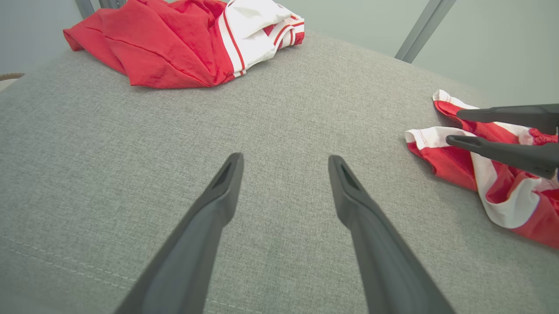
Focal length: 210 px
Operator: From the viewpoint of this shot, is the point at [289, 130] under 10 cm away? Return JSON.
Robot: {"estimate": false}
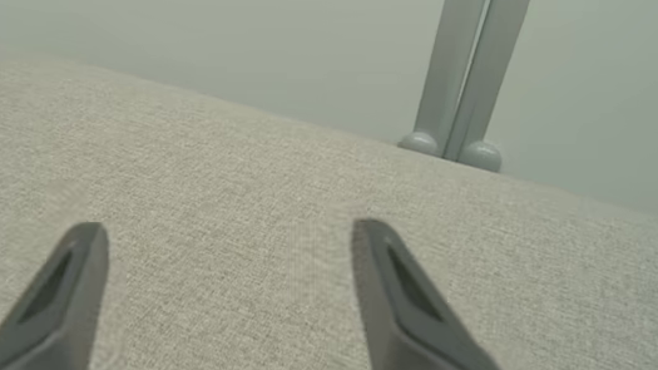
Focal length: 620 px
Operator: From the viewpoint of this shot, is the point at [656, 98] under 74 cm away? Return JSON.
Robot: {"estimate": true}
